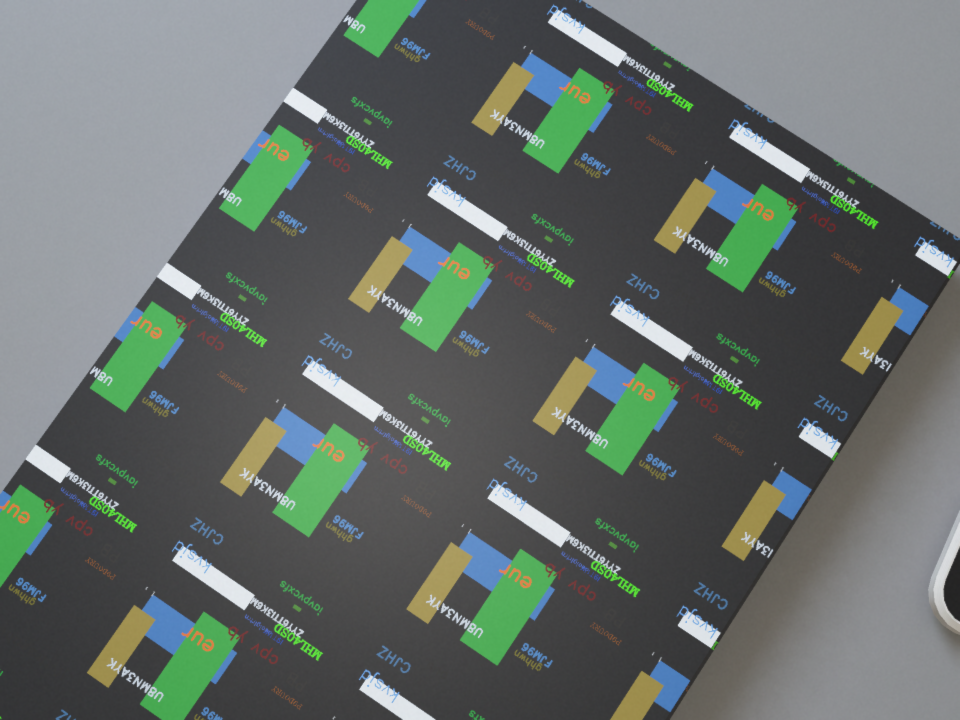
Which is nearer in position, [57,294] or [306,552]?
[306,552]

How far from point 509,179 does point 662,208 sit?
0.130ft

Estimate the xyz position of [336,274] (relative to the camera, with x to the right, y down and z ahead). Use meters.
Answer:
(-0.036, -0.022, 0.412)

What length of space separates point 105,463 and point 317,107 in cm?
10.5

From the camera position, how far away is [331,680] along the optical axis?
395 millimetres

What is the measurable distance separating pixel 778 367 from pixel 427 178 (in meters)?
0.101

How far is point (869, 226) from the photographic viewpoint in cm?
41.4

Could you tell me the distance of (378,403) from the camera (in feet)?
1.333

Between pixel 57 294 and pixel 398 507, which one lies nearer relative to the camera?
pixel 398 507

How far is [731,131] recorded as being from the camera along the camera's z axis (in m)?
0.418

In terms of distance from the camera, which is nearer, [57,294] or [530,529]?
[530,529]

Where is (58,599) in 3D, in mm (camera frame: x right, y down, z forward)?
(-103, 58, 398)

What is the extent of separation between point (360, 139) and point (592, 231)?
0.064m

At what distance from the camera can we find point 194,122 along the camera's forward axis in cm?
43.8

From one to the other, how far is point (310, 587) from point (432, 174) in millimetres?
108

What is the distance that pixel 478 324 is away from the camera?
41.0 cm

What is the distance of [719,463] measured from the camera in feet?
1.324

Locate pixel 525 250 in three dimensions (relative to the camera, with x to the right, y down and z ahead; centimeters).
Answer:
(1.2, -2.8, 41.3)

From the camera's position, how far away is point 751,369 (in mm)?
408

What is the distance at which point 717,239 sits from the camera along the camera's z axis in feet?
1.356

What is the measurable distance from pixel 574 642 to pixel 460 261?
0.099m
